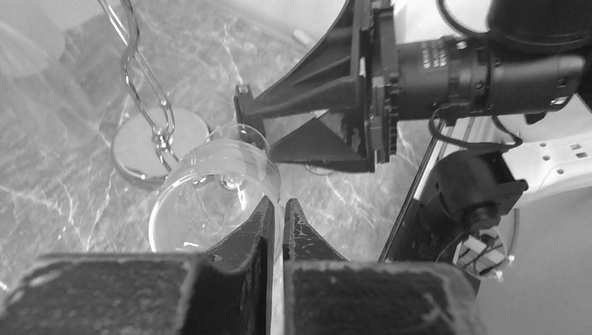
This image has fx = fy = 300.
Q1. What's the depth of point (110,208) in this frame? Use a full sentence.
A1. The distance from the camera to point (110,208) comes out to 40.2 cm.

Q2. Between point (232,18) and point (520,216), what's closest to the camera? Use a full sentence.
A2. Of point (232,18) and point (520,216), the shallower in depth is point (520,216).

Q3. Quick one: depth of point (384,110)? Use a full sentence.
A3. From the lens, point (384,110) is about 19.0 cm away.

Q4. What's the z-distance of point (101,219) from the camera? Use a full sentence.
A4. Seen from the camera, point (101,219) lies at a depth of 39.3 cm.

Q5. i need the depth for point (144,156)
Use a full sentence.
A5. Point (144,156) has a depth from the camera of 42.8 cm.

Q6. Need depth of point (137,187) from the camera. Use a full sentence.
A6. By my estimate, point (137,187) is 42.2 cm from the camera.

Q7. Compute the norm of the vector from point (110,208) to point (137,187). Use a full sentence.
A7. As the crow flies, point (110,208) to point (137,187) is 4.3 cm.

